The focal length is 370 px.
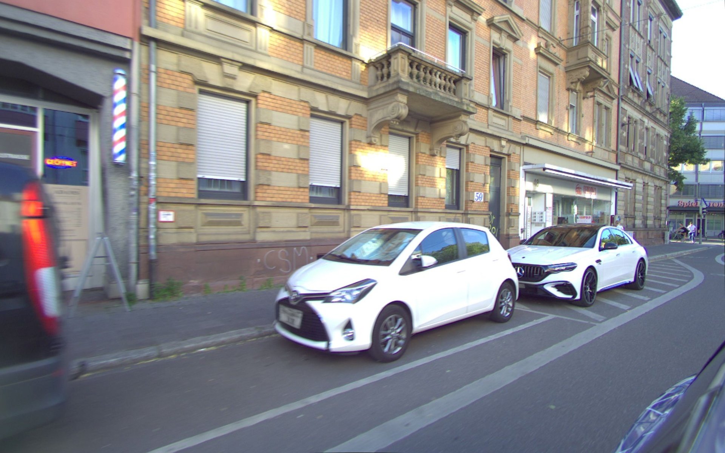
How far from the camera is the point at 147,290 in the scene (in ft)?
20.8

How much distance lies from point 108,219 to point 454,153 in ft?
31.7

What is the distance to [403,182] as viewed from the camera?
10.8 metres

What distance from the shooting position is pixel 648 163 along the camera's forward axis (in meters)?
24.6

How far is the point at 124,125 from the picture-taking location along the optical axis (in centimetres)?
605

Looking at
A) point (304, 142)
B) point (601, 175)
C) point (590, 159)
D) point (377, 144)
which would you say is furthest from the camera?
point (590, 159)

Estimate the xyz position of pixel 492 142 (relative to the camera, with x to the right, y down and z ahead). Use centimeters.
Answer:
(469, -266, 1304)

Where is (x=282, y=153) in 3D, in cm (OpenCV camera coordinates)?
(-160, -141, 801)

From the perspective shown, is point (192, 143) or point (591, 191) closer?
point (192, 143)

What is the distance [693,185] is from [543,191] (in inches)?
1862

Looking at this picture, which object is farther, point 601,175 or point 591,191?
point 591,191

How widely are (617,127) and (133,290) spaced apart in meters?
24.3

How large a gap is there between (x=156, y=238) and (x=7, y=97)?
3091 millimetres

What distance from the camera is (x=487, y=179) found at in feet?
42.3

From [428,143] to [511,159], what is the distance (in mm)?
4789

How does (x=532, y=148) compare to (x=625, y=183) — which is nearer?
(x=532, y=148)

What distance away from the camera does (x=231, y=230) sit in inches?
295

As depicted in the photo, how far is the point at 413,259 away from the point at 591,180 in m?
18.0

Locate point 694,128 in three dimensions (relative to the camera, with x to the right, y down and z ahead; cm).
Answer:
(3495, -938, 3882)

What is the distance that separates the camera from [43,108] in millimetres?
6373

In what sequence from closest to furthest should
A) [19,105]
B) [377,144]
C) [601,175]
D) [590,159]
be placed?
[19,105]
[377,144]
[601,175]
[590,159]

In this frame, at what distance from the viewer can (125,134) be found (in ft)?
19.7

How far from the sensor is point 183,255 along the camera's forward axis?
264 inches
